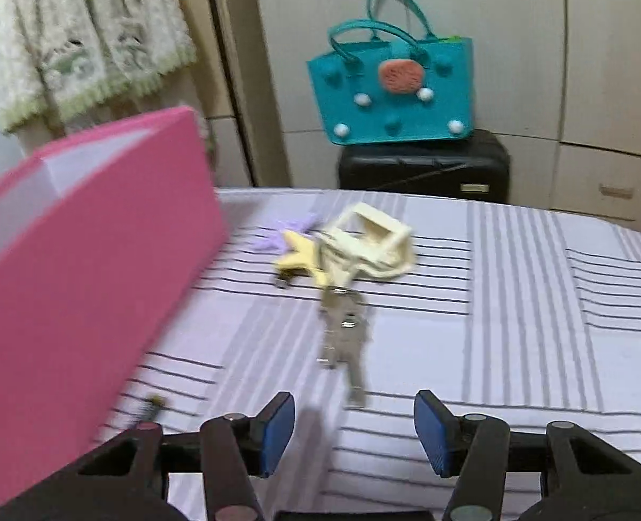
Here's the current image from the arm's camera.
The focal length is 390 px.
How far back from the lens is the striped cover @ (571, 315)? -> 0.201 m.
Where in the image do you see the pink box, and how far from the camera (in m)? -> (64, 261), 0.165 m
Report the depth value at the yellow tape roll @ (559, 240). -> There isn't a yellow tape roll in this view.
